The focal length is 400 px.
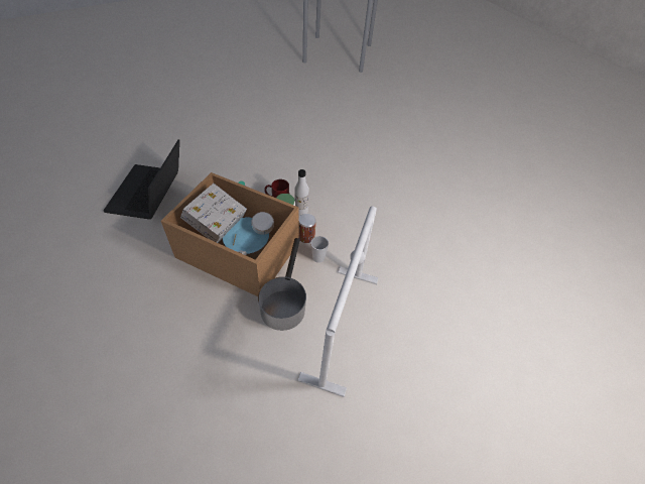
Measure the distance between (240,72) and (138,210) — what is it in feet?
4.141

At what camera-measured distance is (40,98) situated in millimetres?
2229

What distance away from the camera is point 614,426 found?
1280 mm

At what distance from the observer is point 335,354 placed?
4.526 ft

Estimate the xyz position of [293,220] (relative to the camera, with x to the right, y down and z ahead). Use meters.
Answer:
(-0.109, -0.082, 1.510)

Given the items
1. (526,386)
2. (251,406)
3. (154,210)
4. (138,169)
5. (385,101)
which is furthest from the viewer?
(385,101)

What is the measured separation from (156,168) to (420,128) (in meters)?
1.420

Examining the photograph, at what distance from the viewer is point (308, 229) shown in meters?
1.611

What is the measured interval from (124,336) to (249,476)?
634mm

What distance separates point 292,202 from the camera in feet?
5.477

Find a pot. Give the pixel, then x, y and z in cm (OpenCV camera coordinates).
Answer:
(283, 298), at (-14.6, 21.5, 150.2)

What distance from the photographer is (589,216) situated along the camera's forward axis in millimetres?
1881

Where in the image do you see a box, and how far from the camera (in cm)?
(213, 213), 146.4 cm

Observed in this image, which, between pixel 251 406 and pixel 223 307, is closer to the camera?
pixel 251 406

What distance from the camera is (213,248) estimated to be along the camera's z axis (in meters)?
1.395

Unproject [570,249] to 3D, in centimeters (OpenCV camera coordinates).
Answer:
(108.6, 3.3, 174.3)

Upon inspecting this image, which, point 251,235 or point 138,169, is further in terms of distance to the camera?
point 138,169

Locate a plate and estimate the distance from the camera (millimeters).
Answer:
(245, 237), 1537 millimeters

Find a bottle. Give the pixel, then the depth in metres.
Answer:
(301,193), 1.671 metres

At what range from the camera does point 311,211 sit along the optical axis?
180.1cm

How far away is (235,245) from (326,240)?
13.85 inches
